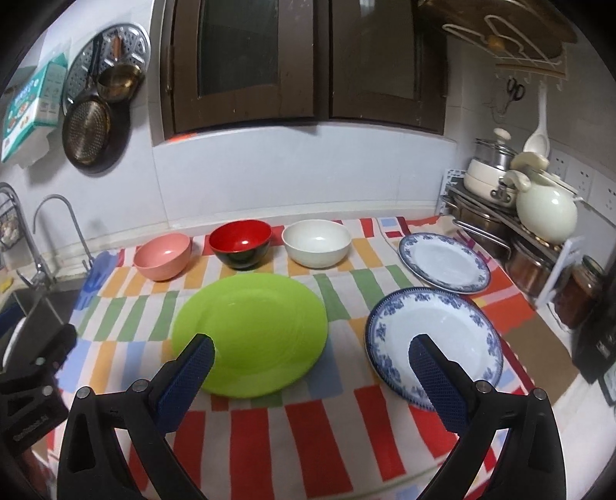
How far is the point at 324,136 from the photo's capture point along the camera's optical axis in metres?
0.44

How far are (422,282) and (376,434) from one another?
0.889 ft

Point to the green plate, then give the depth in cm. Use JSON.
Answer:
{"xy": [250, 327], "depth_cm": 30.0}

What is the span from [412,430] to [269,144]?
0.51m

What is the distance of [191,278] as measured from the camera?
0.39m

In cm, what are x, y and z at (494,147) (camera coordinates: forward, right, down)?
(36.3, 40.7, -26.2)

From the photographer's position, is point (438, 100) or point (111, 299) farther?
point (438, 100)

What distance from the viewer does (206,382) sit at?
0.22 m

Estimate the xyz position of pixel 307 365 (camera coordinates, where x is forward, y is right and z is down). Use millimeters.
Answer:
(244, -4, 110)

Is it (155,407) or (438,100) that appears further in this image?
(438,100)

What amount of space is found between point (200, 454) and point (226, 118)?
539mm

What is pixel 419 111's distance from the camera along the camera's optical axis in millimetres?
478

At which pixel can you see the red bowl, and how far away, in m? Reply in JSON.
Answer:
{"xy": [241, 242], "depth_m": 0.440}

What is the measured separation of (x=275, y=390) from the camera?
0.22m

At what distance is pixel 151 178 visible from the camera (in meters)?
0.40

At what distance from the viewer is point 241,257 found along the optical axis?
1.207ft

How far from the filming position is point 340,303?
344mm

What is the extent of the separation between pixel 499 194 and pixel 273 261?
0.50m

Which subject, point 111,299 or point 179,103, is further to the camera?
point 179,103

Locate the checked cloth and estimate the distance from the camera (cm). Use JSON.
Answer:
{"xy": [308, 423], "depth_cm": 20.0}
